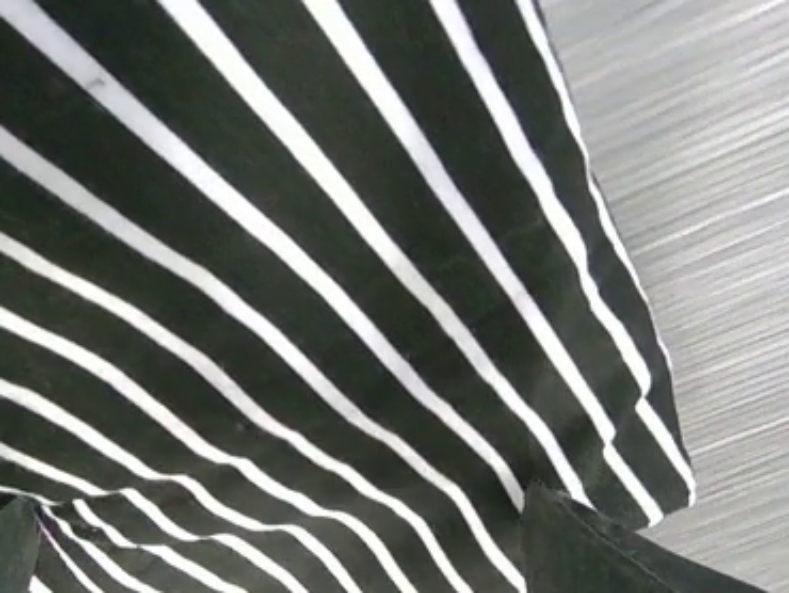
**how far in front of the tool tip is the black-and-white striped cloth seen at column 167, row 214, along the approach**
about 1.2 centimetres

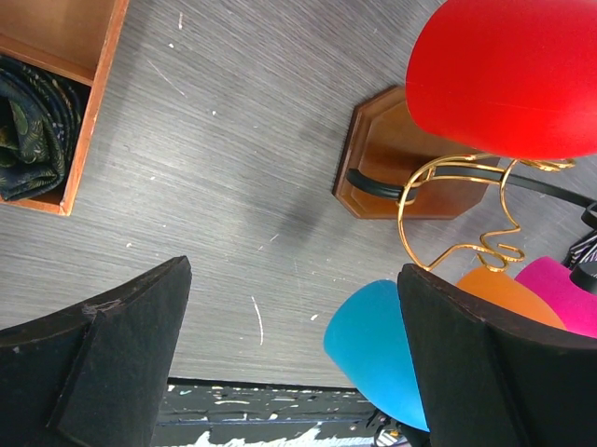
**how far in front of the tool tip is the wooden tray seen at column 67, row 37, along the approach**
about 15.6 centimetres

